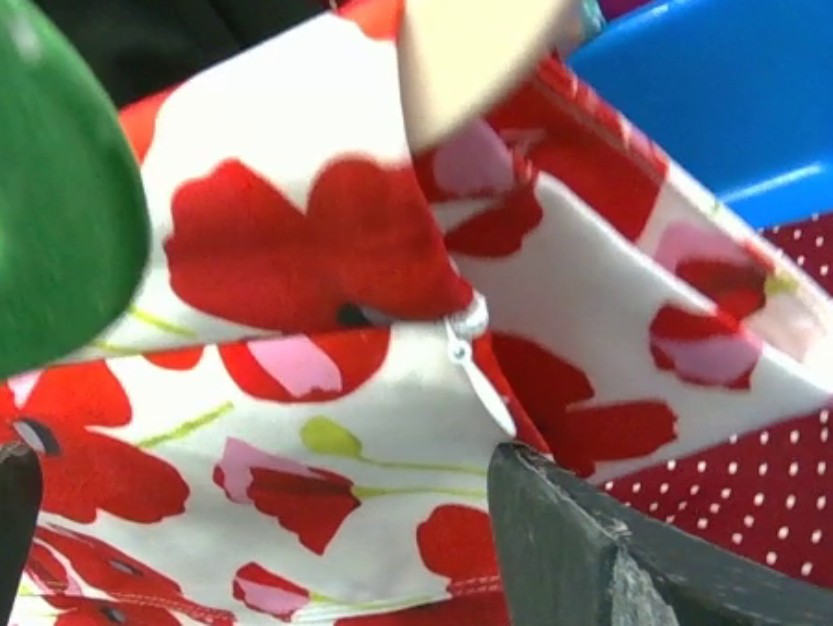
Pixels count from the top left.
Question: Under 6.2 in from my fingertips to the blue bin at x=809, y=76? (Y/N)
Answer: N

